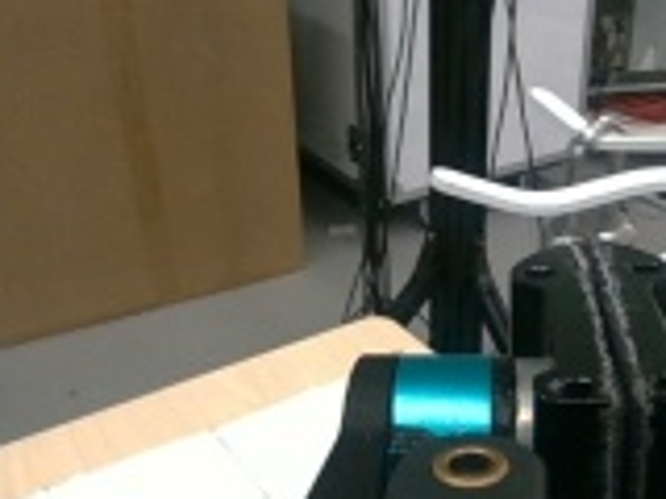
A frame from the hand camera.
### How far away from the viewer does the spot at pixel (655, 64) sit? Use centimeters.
about 317.1 cm

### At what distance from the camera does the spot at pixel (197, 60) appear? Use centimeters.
about 208.5 cm

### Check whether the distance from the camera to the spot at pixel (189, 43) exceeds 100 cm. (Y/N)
Y

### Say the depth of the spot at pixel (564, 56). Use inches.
about 104.1 in

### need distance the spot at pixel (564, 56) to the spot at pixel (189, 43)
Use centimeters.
about 115.6 cm

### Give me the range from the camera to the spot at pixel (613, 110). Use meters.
about 3.001 m

